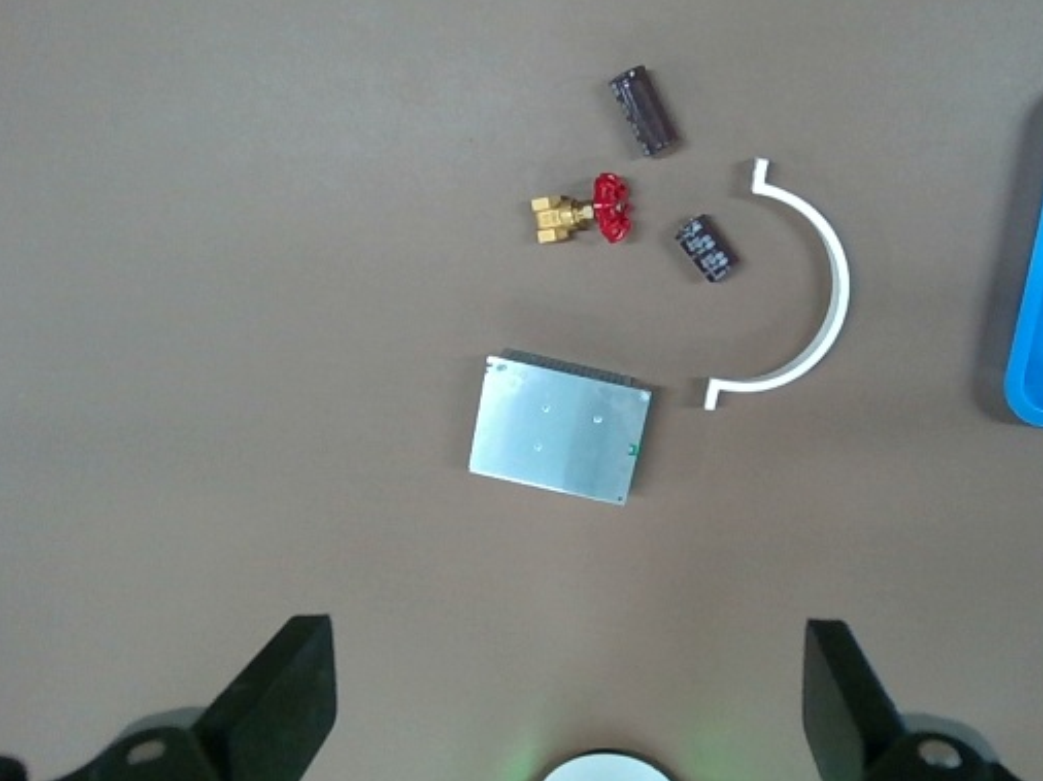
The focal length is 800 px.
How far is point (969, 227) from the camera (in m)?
0.619
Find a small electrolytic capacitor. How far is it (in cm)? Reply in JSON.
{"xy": [650, 124], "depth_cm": 59.0}
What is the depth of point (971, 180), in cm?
61.1
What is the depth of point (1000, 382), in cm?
64.4
